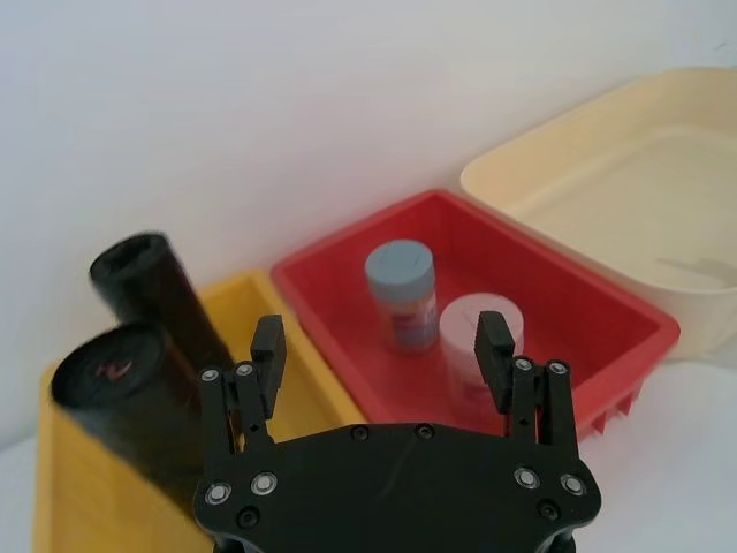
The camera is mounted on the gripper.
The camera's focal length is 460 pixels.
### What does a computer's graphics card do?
It processes and renders images for the display.

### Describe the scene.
A black two-fingered gripper reaches toward a row of plastic containers against a white wall. A yellow bin on the left holds two dark cylindrical objects, and a red tray in the middle holds two small lidded jars. A large cream-coloured tub sits on the right.

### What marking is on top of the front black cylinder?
It has a small reddish mark on its dark top.

### What's the distance to the point at [122, 392] from the camera position? Measure in m.
0.172 metres

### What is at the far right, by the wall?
A cream plastic tub

